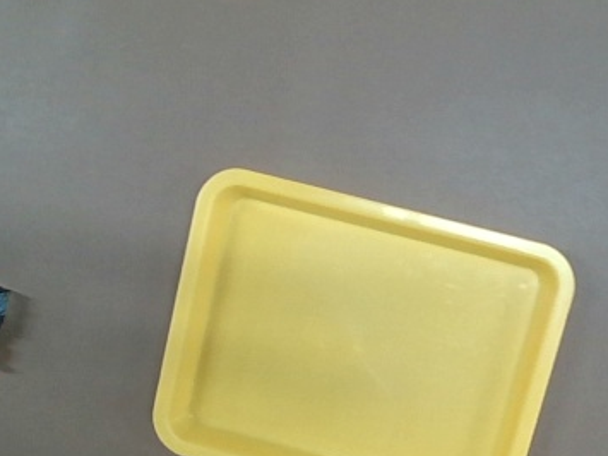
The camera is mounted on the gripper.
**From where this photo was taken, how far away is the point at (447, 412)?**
581 millimetres.

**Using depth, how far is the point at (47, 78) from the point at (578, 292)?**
516 millimetres.

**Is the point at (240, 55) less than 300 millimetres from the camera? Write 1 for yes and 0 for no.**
0

